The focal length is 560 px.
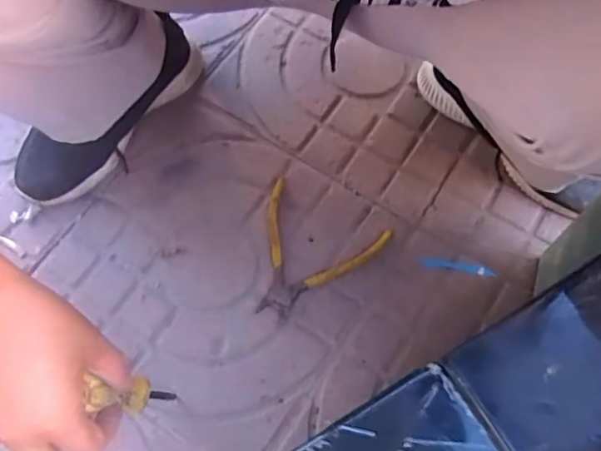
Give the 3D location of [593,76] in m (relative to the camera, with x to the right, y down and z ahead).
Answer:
(0.115, -0.059, 0.219)

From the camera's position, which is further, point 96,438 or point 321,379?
point 321,379

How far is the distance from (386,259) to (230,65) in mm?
299

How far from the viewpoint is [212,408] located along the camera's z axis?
0.507 m

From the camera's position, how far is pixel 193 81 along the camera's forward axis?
2.090 feet

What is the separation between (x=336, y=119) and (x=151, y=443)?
38.0 centimetres

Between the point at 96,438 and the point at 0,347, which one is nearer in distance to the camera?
the point at 0,347

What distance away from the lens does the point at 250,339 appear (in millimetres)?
526

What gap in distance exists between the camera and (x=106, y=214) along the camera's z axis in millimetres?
587

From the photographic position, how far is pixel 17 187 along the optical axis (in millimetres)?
570

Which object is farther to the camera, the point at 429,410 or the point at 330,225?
the point at 330,225

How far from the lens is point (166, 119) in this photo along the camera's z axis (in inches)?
24.85

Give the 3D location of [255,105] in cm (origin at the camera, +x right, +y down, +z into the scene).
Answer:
(-5.1, -13.7, 63.4)

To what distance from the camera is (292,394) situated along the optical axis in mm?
506

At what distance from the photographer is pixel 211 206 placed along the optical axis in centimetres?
58.2

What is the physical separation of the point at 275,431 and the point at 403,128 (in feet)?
1.121

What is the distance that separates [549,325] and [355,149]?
322mm

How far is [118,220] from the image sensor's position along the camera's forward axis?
0.582m

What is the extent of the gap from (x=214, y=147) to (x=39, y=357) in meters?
0.347

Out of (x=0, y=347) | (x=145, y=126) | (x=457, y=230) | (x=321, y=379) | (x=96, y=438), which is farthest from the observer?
(x=145, y=126)

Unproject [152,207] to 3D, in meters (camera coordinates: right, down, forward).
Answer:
(-0.155, -0.019, 0.584)

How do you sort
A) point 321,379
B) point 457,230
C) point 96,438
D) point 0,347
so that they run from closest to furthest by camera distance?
point 0,347 < point 96,438 < point 321,379 < point 457,230

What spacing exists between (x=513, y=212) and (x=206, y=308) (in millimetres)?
323
